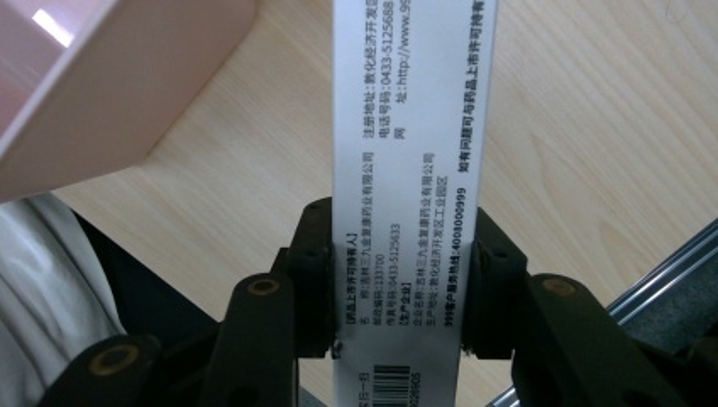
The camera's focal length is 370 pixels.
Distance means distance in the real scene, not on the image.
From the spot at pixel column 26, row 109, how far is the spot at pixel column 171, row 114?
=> It comes to 11.3 cm.
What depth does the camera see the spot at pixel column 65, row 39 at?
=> I'd estimate 23.1 cm.
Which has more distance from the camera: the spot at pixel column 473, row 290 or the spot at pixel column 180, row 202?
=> Looks like the spot at pixel column 180, row 202.
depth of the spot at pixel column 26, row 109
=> 11.8 cm from the camera.
